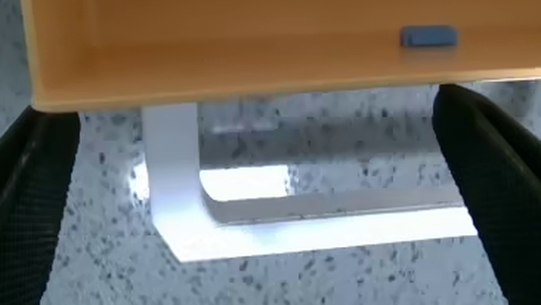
Comparing how far the spot at (342, 262) and the spot at (491, 21) are from the camera, the nearer is the spot at (491, 21).
From the viewpoint, the spot at (419, 179) is farther than the spot at (21, 162) by approximately 4.4 in.
From the camera's viewpoint, the farther of the spot at (39, 185) and the spot at (105, 51) is the spot at (105, 51).
The photo places the spot at (422, 163) at a depth of 7.6 in.
The estimated distance from the spot at (491, 21) to the spot at (39, 185) is 5.0 in.
